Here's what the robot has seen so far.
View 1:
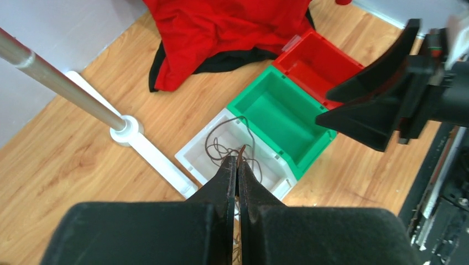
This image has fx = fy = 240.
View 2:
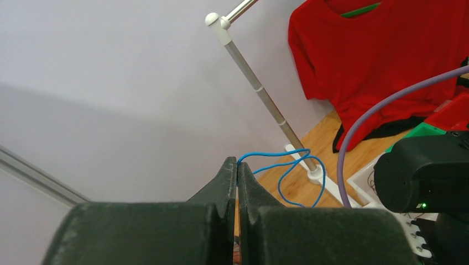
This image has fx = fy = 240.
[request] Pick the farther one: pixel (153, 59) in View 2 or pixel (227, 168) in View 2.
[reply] I think pixel (153, 59) in View 2.
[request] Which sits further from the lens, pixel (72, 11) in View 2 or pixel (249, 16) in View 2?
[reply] The more distant is pixel (249, 16) in View 2.
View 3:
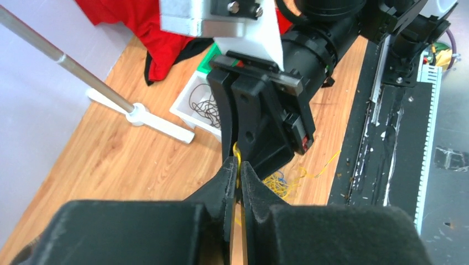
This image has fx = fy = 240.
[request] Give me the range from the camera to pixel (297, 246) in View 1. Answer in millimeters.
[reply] It's 31 millimeters away.
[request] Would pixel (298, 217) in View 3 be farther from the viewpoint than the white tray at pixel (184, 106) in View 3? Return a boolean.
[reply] False
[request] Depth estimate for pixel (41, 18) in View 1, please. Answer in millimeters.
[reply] 404 millimeters.
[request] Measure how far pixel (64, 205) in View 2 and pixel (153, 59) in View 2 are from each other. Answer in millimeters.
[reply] Roughly 473 millimeters in a straight line.
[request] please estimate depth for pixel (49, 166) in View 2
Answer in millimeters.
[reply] 612 millimeters from the camera.
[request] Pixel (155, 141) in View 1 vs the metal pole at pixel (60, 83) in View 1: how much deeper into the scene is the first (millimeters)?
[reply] 198 millimeters.
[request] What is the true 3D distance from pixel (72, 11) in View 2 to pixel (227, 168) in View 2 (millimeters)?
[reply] About 618 millimeters, straight-line.
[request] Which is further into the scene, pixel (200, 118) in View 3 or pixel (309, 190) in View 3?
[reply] Pixel (200, 118) in View 3, by depth.
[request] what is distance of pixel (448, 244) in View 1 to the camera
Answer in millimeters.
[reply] About 425 millimeters.
